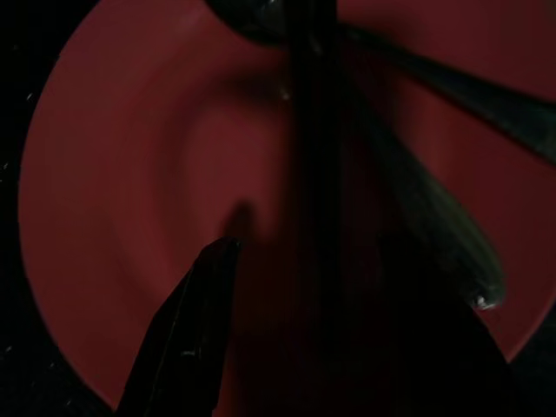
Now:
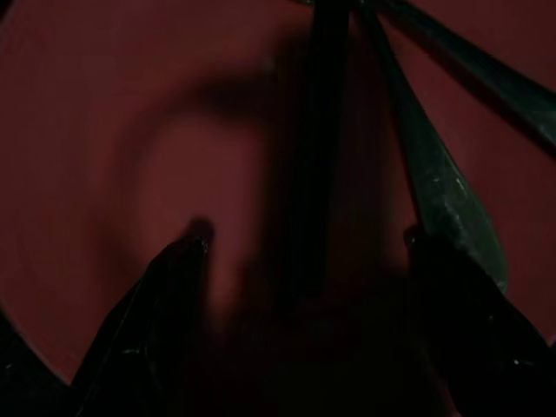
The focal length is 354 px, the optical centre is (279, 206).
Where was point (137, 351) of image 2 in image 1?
on the gripper
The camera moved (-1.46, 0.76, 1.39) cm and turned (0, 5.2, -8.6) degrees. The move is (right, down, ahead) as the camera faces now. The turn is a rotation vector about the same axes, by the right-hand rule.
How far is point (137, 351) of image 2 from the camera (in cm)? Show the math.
In image 1: it moves with the camera, so can't triangulate
Depth: about 6.7 cm
